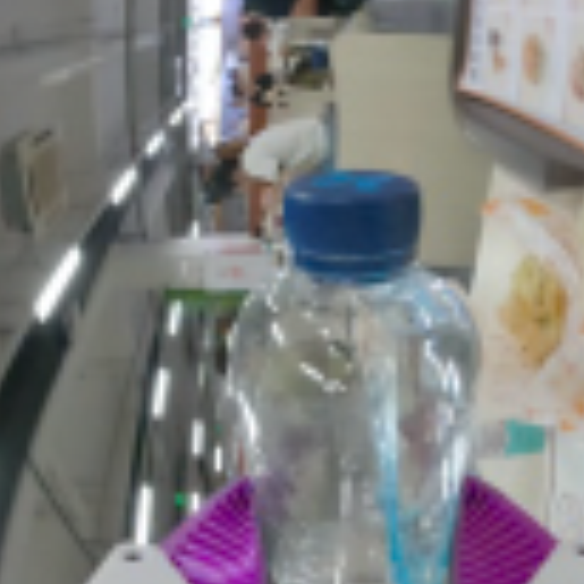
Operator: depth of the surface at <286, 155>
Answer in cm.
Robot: 256.1 cm
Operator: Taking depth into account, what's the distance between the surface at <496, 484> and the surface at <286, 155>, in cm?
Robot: 231.7 cm
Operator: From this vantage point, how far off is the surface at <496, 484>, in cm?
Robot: 44.7 cm
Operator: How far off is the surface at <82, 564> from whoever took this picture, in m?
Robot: 3.986 m
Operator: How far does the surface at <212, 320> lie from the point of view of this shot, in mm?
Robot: 7605 mm
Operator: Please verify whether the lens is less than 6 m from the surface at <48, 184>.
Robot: Yes
